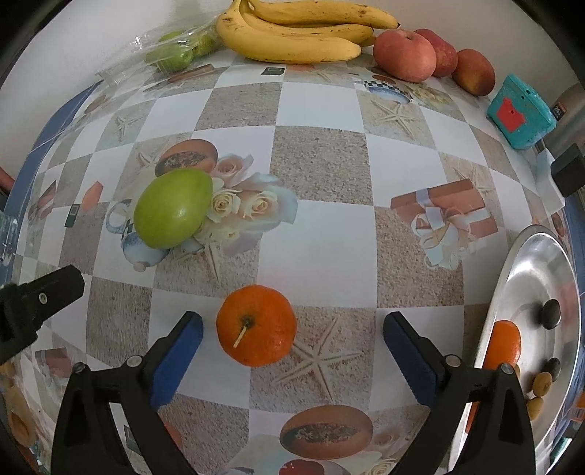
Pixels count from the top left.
- Is the point at (348, 109) at a shallower depth than the point at (140, 221)?
- no
- Is the point at (472, 250) at a shallower depth than the point at (158, 204)?
- no
- Is the point at (167, 159) at a shallower depth than the point at (446, 242)?
- no
- please estimate depth for the point at (329, 168)
- 138 mm
- Work out how far the point at (329, 168) is from the point at (446, 242).
- 93 mm
- distance from the point at (140, 221) to the point at (472, 250)?
- 211 mm
